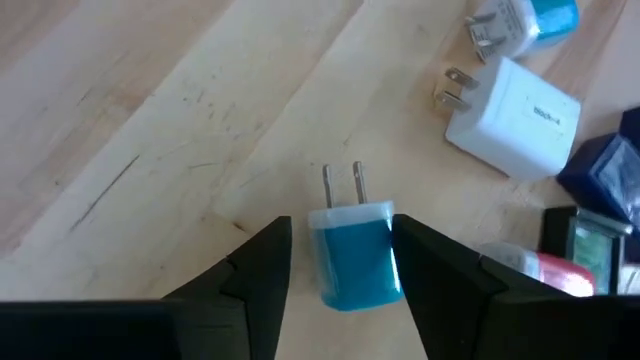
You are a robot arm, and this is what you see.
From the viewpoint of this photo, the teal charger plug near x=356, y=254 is 10.9 cm away.
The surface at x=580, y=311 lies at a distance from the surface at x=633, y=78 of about 22.7 cm.
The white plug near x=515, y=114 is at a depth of 13.4 cm.
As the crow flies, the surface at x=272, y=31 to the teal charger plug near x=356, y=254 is 10.5 cm.
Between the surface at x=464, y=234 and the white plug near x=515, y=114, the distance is 5.6 cm.
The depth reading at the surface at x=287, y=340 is 12.6 cm.
